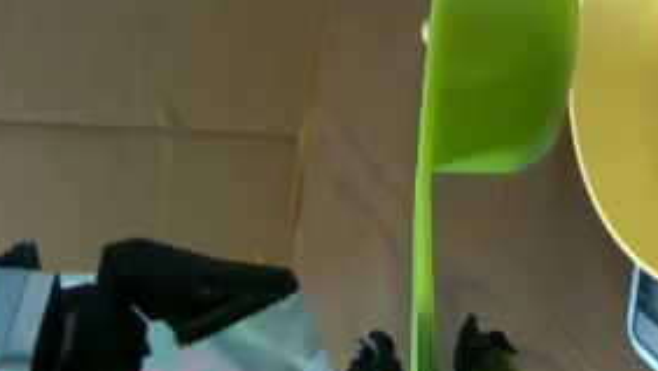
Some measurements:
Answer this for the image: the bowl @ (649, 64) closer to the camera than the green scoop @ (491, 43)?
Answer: Nope.
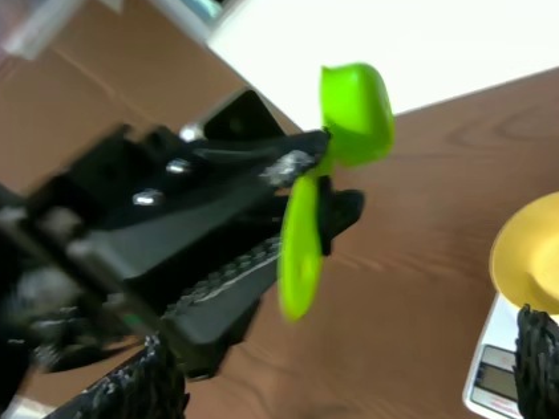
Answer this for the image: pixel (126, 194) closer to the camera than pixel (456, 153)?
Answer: Yep.
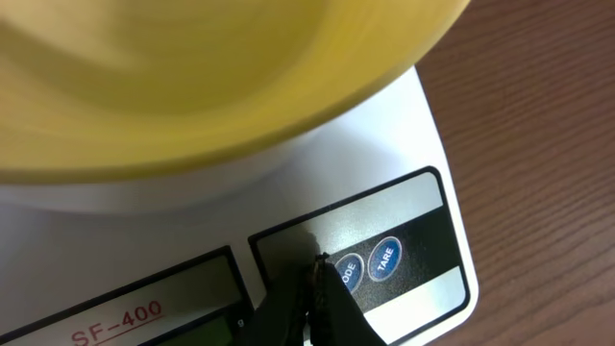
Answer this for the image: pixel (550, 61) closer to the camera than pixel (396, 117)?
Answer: Nope.
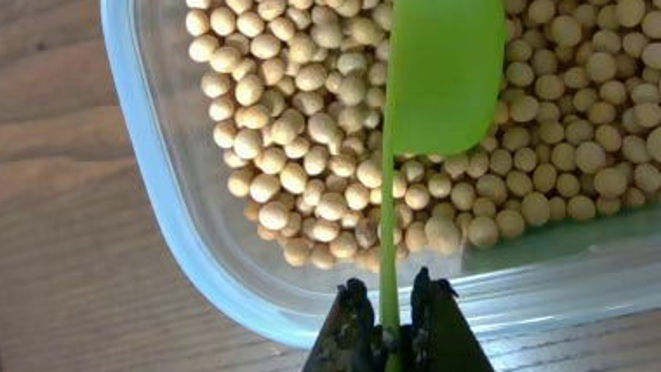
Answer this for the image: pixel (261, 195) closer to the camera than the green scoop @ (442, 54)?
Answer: Nope.
